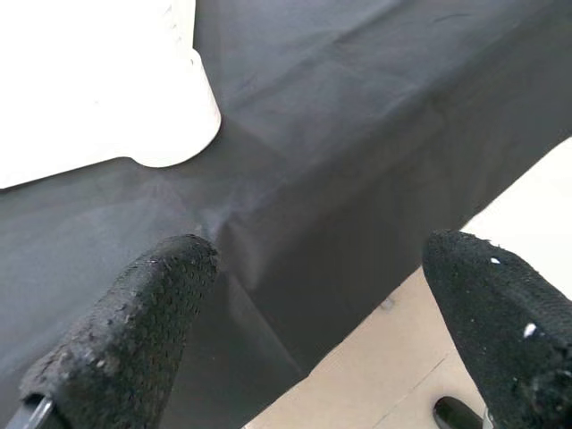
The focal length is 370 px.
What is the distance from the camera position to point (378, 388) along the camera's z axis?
811mm

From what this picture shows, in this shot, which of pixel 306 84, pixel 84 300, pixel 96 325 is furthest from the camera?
pixel 306 84

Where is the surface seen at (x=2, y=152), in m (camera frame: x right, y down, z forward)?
(-0.164, -0.036, 0.206)

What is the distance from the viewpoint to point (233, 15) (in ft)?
0.897

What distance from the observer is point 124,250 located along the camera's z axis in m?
0.187

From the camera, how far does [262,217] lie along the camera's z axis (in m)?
0.198

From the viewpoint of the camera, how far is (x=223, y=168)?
20.5cm

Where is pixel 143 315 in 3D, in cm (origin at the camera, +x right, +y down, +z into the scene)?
(-2.6, 1.8, 6.4)

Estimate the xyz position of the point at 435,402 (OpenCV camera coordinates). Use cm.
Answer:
(31.3, 40.0, 77.1)

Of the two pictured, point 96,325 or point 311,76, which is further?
point 311,76

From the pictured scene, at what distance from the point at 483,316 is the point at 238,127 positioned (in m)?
0.176

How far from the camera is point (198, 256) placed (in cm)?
9.2

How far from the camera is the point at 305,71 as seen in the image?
23.5 centimetres

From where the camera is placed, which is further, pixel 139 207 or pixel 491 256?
pixel 139 207

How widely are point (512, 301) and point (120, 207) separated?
0.631ft

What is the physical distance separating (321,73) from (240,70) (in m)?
0.054

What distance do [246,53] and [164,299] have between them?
0.725ft

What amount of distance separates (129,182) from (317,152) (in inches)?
4.34

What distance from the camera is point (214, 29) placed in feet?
0.882

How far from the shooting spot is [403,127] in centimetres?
22.5

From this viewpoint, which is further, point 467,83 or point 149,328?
point 467,83

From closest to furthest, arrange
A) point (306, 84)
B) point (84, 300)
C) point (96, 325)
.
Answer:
point (96, 325)
point (84, 300)
point (306, 84)

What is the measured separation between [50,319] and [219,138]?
127 millimetres
